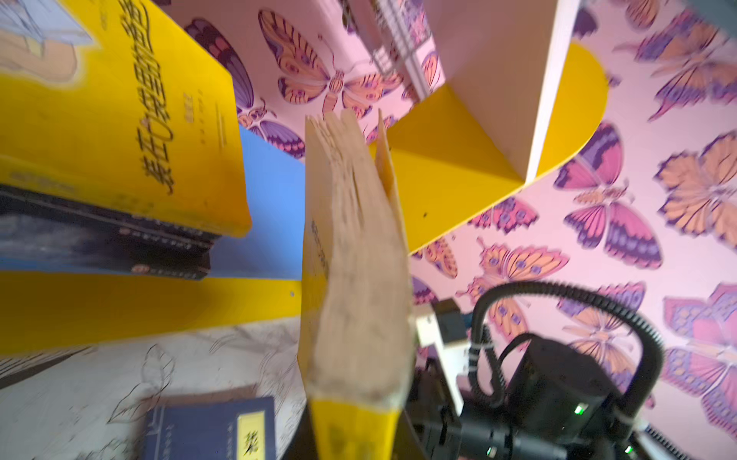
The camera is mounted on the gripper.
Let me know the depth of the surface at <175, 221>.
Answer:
It's roughly 144 mm from the lens.
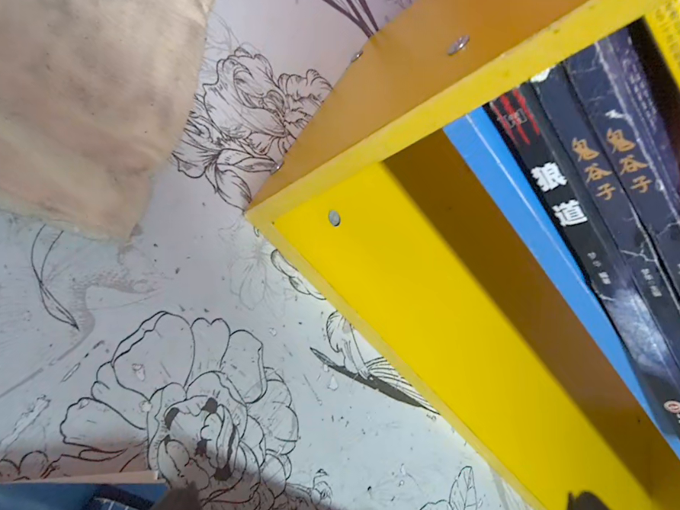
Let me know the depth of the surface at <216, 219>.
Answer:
It's roughly 275 mm from the lens.
